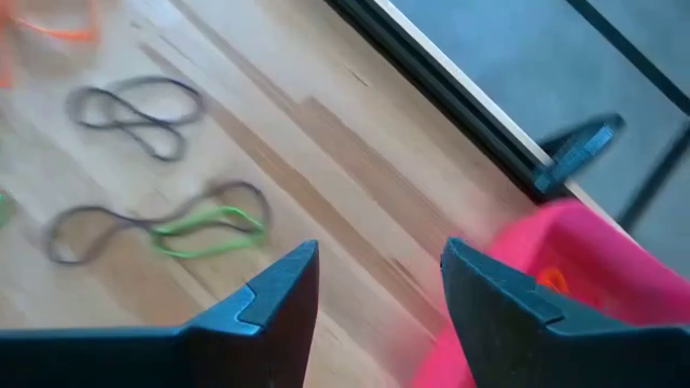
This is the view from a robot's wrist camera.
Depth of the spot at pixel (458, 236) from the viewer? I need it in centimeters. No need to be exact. 28 centimeters
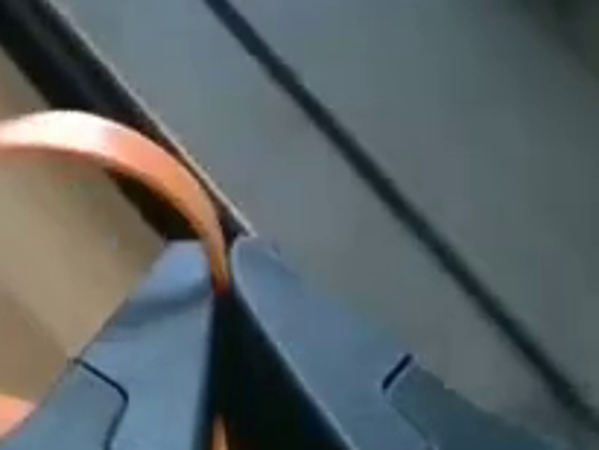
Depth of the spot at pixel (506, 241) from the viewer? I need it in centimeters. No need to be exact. 211 centimeters
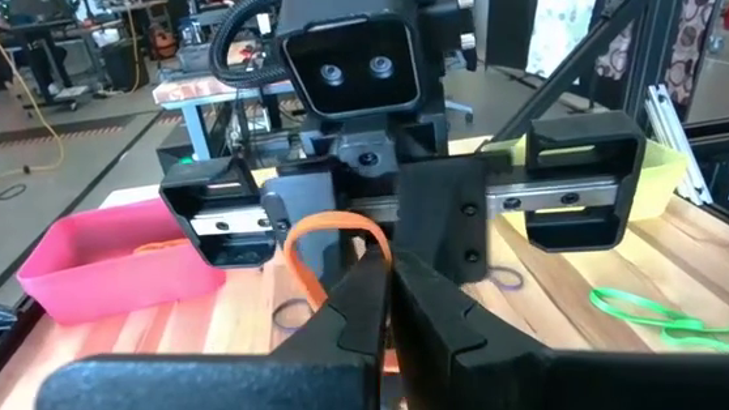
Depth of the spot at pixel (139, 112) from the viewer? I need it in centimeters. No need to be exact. 445 centimeters
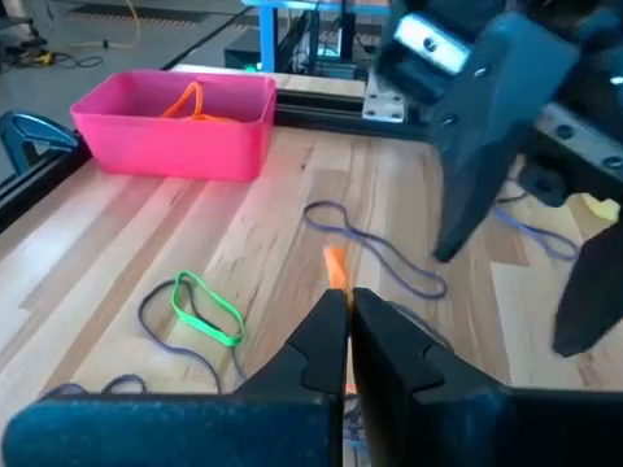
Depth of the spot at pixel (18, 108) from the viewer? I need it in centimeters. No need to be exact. 257 centimeters
